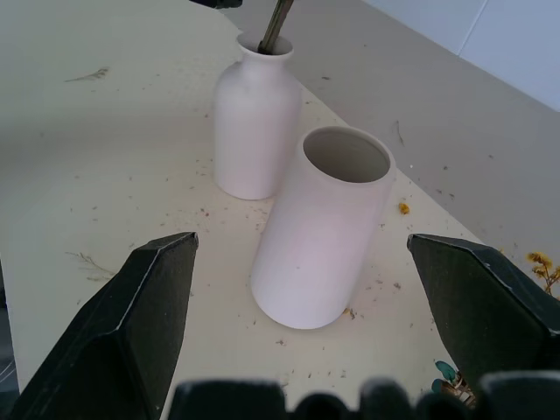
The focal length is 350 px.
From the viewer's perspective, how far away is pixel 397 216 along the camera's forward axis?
1.217 ft

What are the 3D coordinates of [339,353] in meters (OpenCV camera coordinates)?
(0.048, 0.109, 0.262)

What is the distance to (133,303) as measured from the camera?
64 millimetres

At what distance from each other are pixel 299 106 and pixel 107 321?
27.3 cm

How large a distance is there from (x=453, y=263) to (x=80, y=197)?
1.071ft

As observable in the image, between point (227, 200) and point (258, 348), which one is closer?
point (258, 348)

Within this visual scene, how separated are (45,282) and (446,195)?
0.415 metres

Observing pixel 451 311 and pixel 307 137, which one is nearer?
pixel 451 311

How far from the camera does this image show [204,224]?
32.3cm

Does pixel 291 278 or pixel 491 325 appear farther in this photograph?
pixel 291 278

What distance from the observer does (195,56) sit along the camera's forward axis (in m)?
0.546

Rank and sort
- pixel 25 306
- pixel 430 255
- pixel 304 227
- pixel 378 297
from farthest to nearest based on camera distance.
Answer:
pixel 378 297 > pixel 25 306 > pixel 304 227 > pixel 430 255

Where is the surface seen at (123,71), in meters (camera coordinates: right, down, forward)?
(-0.213, -0.194, 0.480)

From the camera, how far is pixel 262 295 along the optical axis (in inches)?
9.83

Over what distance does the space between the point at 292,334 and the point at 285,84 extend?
0.197 m

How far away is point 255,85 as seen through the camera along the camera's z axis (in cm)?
26.7

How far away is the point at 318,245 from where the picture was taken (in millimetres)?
199

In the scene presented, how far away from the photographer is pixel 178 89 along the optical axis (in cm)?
47.1

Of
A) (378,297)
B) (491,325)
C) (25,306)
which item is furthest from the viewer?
(378,297)

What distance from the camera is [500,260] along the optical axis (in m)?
0.073

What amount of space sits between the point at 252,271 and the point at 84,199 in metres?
0.176

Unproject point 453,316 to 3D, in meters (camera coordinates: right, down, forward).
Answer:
(0.042, 0.025, 0.081)

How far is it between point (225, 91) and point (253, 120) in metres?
0.032
